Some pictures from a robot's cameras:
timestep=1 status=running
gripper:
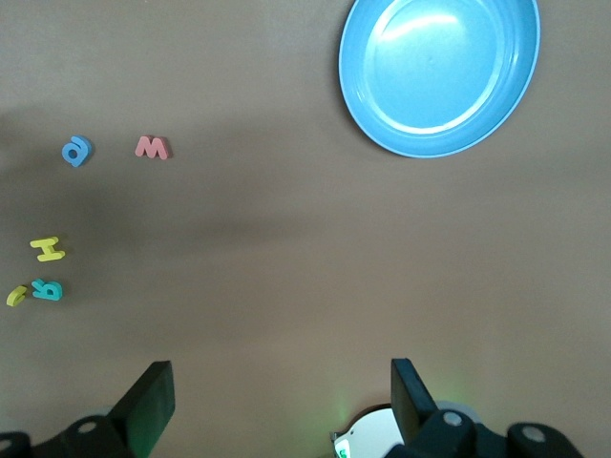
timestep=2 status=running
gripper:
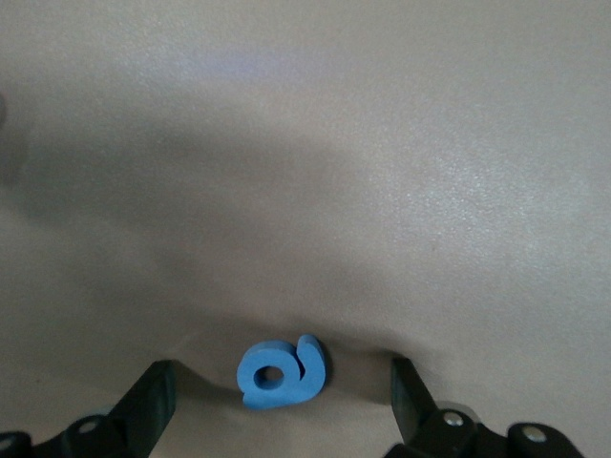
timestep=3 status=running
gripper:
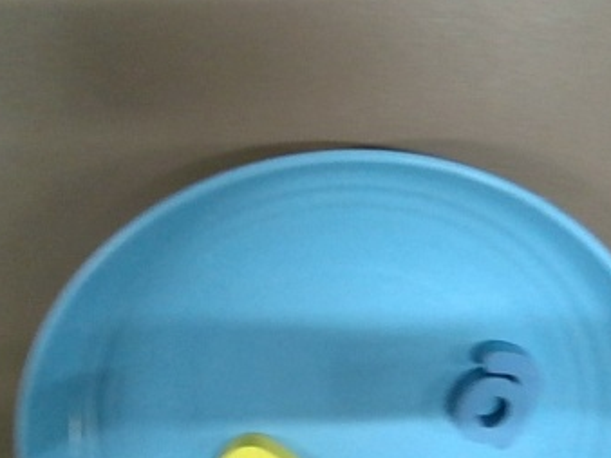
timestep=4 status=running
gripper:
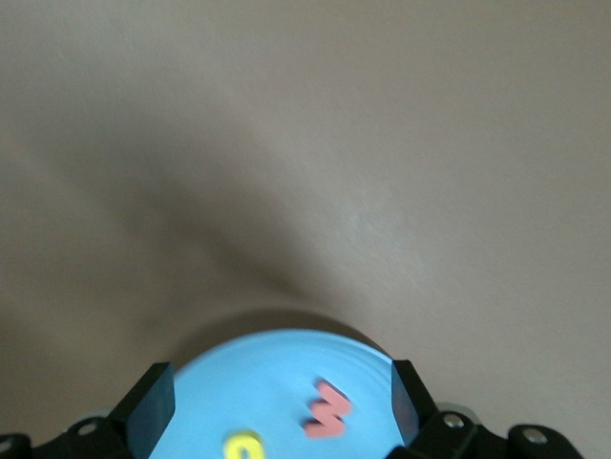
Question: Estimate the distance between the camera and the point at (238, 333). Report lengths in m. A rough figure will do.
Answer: 0.23

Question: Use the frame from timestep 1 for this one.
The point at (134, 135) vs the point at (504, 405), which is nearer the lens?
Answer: point at (134, 135)

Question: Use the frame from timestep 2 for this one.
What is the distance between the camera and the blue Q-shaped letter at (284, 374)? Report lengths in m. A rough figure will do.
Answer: 0.14

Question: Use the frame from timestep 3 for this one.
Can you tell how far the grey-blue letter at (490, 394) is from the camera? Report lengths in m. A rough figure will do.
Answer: 0.22

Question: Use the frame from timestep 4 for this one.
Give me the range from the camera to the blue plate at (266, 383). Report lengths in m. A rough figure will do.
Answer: 0.23

